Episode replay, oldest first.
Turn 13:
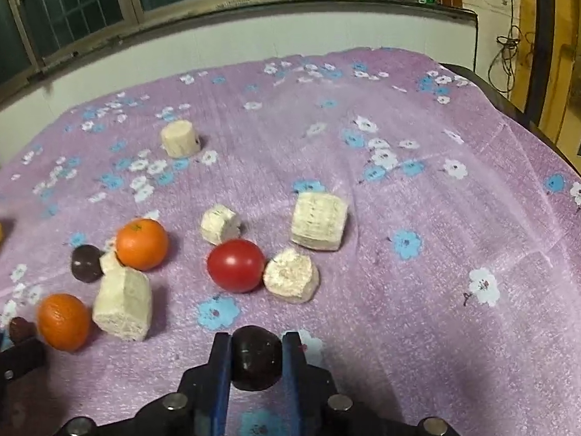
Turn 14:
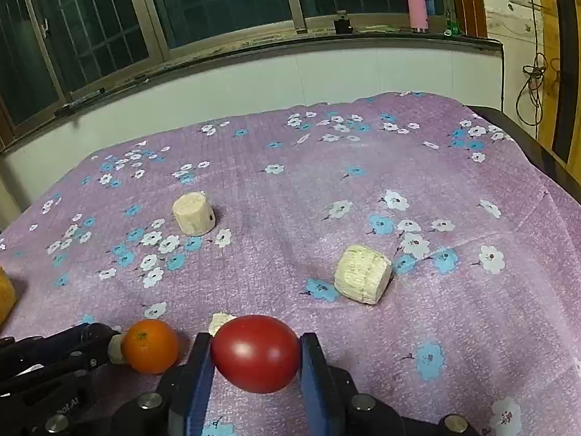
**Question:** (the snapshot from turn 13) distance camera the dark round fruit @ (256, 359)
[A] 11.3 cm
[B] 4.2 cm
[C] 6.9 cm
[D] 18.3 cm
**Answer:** A

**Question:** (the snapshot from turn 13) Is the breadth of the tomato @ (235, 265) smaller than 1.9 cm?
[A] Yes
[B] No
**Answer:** B

